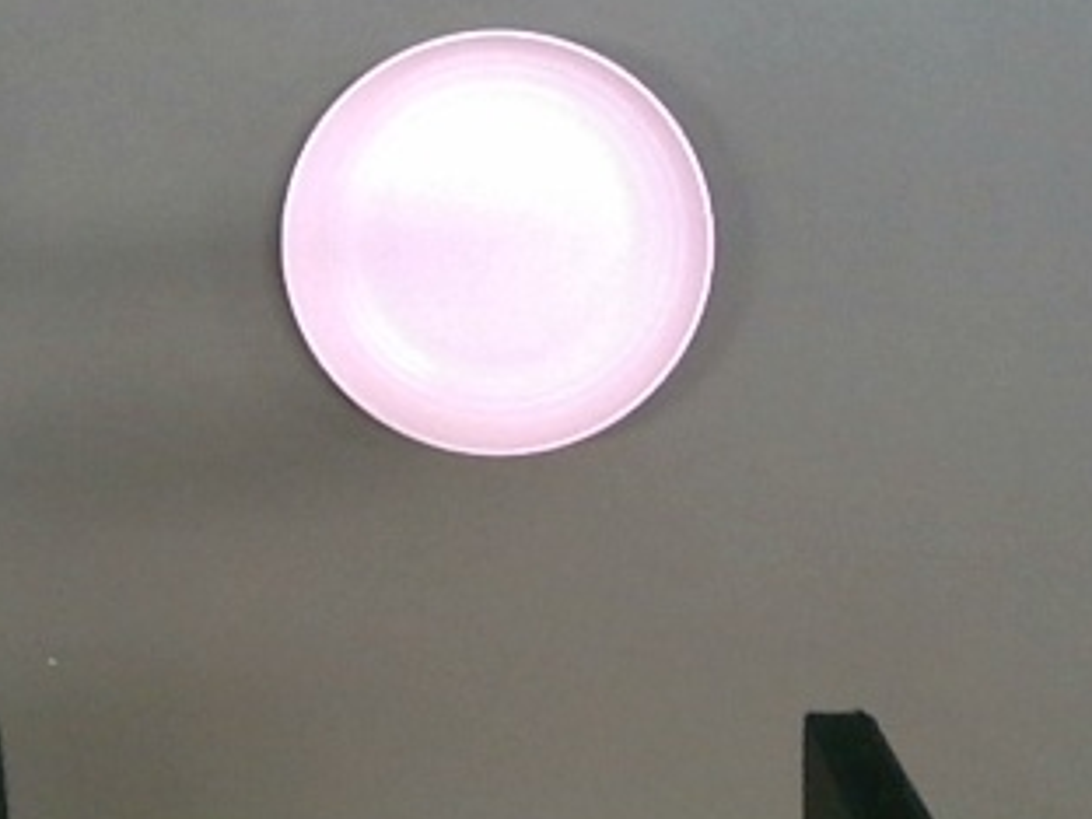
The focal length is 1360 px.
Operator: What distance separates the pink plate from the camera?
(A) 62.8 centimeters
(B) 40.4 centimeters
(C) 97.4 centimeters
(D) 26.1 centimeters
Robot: A
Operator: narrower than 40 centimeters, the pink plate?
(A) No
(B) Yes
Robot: B
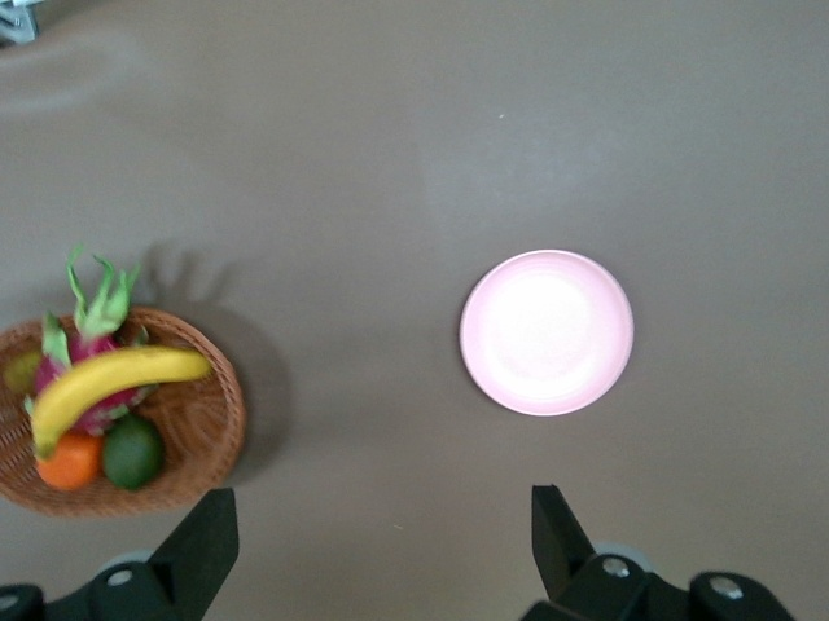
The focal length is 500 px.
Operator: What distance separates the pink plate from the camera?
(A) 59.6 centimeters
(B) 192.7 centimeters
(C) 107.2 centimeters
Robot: A
